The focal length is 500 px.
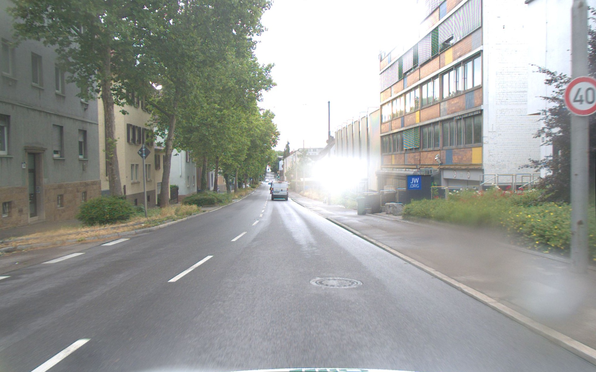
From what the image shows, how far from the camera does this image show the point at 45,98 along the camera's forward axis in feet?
78.6

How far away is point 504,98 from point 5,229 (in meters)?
26.2

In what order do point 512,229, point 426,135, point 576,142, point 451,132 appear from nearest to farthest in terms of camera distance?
1. point 512,229
2. point 576,142
3. point 451,132
4. point 426,135

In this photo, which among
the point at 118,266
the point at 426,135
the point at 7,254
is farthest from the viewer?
the point at 426,135

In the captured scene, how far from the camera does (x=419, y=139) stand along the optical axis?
1639 inches

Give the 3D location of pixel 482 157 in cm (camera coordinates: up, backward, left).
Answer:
(143, -2948, -1059)

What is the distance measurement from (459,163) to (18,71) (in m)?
25.5

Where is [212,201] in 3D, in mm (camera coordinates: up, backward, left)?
(-1360, -39444, 7126)

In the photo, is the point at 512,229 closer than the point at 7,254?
Yes

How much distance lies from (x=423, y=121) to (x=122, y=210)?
2818cm

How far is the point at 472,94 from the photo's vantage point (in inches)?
1206

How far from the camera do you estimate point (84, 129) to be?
1136 inches

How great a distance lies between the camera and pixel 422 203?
67.1 feet

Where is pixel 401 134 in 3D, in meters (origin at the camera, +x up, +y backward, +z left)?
(4.42, -48.17, -9.46)

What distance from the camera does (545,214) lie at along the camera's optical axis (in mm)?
11271

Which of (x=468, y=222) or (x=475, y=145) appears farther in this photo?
(x=475, y=145)

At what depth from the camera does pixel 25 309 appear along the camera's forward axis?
257 inches

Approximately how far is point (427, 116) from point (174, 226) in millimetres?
26027

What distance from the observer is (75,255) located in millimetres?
11408

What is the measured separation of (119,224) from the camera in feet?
53.3

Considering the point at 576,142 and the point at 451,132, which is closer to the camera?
the point at 576,142

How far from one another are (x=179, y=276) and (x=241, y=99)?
1529 inches

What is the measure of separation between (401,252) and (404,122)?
37.0 metres
